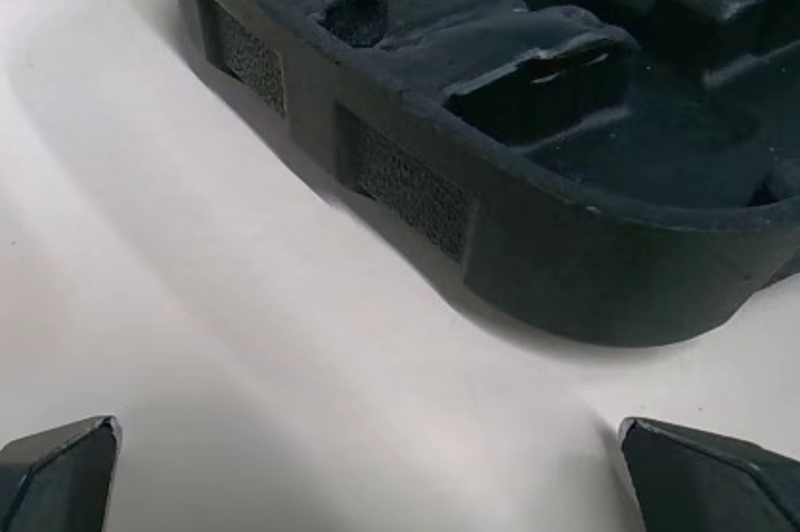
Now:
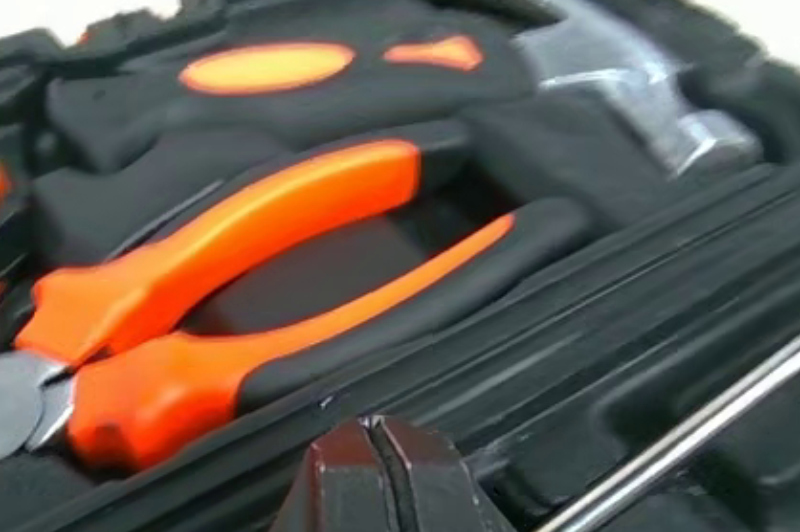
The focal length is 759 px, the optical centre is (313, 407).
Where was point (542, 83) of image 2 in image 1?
out of view
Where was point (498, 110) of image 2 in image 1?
out of view
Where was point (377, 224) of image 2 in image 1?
out of view
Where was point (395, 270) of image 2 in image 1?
out of view
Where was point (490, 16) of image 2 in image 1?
out of view
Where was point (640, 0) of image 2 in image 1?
out of view
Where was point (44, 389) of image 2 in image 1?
out of view
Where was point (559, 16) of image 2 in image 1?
out of view
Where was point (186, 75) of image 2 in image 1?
out of view
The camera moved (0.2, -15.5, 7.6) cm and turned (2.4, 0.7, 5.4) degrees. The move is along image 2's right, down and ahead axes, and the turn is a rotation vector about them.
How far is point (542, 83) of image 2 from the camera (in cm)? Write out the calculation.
Same point in image 1: out of view, so can't triangulate
Depth: about 17.7 cm
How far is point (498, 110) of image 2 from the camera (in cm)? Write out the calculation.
Same point in image 1: out of view, so can't triangulate
Depth: about 16.7 cm
